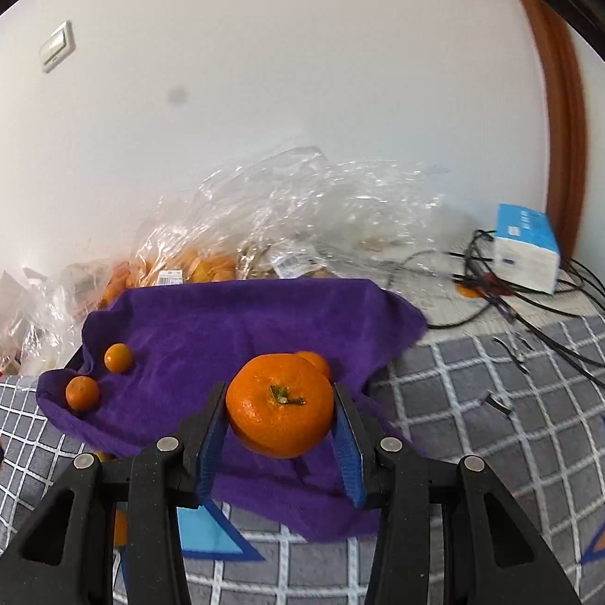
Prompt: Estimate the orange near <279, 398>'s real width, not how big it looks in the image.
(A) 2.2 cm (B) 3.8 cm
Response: (B)

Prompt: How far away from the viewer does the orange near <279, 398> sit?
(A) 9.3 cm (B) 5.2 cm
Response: (A)

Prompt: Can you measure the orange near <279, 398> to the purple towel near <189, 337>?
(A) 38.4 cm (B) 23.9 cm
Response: (B)

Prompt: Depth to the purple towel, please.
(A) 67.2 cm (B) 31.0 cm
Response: (B)

